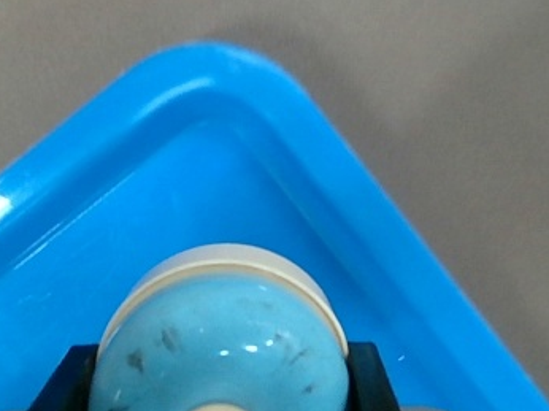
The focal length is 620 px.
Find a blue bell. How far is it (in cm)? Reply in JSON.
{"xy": [219, 373], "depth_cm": 12.0}
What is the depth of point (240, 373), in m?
0.12
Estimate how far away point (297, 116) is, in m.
0.18
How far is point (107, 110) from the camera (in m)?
0.17
